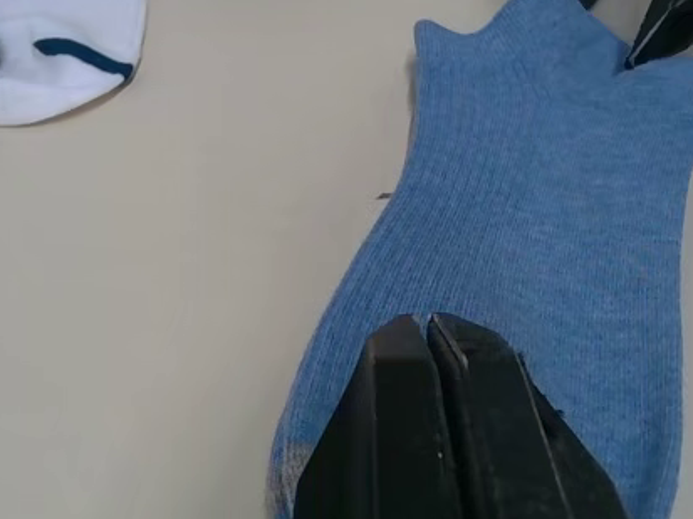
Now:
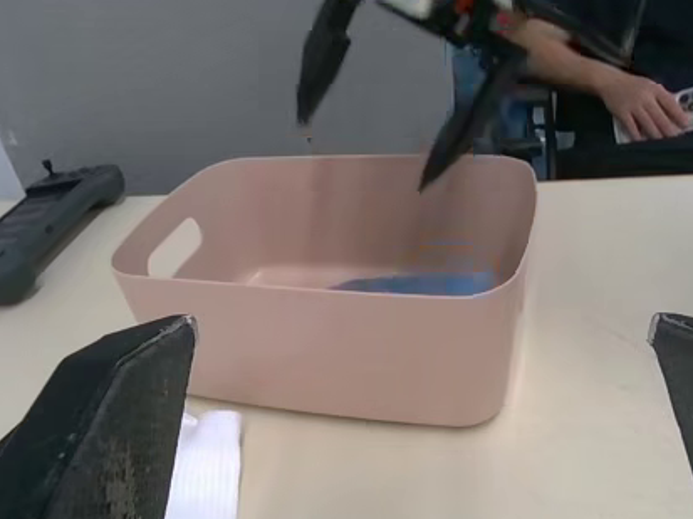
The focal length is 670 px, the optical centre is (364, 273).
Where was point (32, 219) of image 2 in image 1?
out of view
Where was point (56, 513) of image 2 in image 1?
on the gripper
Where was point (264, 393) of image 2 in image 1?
out of view
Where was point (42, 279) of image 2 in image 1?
out of view
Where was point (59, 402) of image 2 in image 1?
on the gripper
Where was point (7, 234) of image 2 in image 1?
out of view
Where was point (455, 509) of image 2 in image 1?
out of view
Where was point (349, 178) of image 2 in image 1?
out of view
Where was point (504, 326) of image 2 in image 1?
out of view
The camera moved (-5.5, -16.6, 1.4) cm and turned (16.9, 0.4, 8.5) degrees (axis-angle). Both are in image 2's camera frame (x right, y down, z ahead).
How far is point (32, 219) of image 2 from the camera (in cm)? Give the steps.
In image 1: out of view, so can't triangulate
Estimated depth ~ 60.5 cm
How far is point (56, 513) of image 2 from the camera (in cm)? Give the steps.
In image 1: it moves with the camera, so can't triangulate
Estimated depth ~ 5.8 cm
